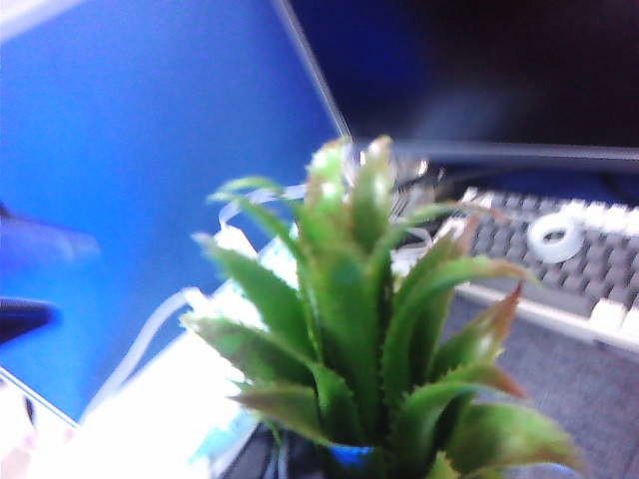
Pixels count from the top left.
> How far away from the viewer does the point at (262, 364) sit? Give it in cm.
9.7 centimeters
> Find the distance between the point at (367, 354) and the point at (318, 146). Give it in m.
0.695 meters
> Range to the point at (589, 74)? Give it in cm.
28.8 centimeters
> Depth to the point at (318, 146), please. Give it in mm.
763 millimeters
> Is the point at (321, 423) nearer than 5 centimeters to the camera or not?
no
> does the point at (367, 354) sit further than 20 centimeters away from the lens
no
